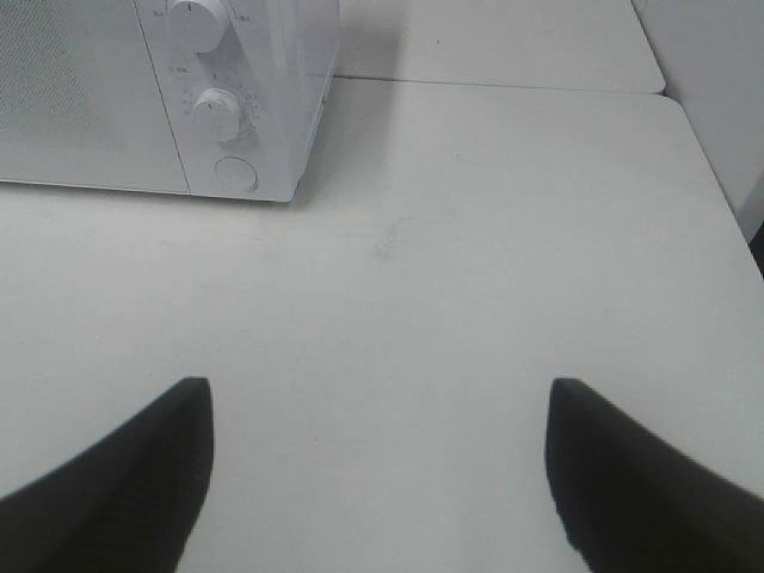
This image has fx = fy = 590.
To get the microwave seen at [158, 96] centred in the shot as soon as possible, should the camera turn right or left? left
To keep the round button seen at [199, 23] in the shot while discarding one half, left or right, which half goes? right
